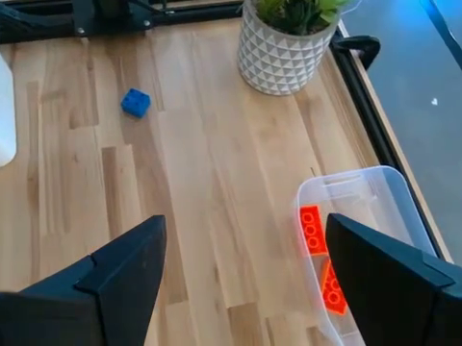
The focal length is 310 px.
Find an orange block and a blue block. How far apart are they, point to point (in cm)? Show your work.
Orange block: at (308, 210), depth ≈ 42.5 cm
Blue block: at (135, 102), depth ≈ 47.4 cm
Gap across the image ≈ 29.6 cm
Depth gap = 47.4 − 42.5 = 4.9 cm
Distance = √(gap across the image² + depth gap²) = √(29.6² + 4.9²) = 30.0 cm
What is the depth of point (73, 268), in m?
0.069
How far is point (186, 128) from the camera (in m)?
0.487
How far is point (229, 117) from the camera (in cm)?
50.0
